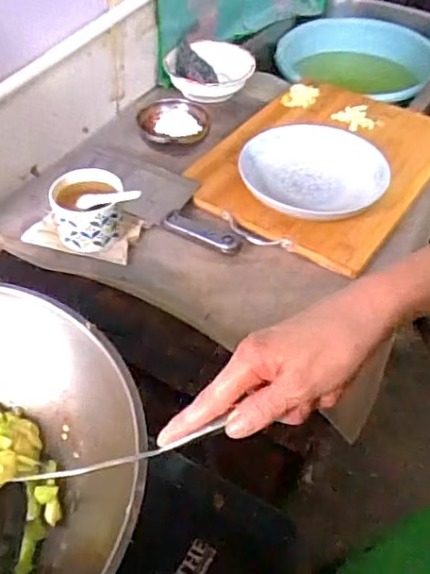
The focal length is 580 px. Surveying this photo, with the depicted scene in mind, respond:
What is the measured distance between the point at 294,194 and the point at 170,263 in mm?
202

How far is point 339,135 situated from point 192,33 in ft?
1.180

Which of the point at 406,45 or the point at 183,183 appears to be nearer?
the point at 183,183

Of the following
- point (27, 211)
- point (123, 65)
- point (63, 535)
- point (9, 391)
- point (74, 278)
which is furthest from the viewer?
point (123, 65)

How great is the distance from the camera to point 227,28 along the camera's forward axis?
109.4 cm

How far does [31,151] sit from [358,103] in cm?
52.9

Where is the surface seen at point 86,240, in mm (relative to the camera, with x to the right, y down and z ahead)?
(-159, -58, 701)

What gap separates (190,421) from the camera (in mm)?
386

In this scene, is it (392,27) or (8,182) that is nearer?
(8,182)

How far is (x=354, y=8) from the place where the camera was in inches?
51.83

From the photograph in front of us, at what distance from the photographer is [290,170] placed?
0.795 m

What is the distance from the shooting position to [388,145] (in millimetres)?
859

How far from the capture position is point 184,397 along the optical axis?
614 millimetres

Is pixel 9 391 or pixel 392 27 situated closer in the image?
pixel 9 391

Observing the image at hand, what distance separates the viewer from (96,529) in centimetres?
48.4

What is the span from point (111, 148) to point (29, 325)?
1.334ft

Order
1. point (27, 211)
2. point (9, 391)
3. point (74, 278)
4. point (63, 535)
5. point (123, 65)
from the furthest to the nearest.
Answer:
1. point (123, 65)
2. point (27, 211)
3. point (74, 278)
4. point (9, 391)
5. point (63, 535)

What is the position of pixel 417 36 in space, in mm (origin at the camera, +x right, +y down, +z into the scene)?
(455, -567, 1321)

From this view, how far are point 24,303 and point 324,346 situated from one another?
0.294m

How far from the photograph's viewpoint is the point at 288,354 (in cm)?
36.0

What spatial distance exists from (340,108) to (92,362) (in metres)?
0.631

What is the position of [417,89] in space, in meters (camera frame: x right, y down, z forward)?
(0.385, -0.379, 1.123)

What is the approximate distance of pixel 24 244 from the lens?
71.4cm
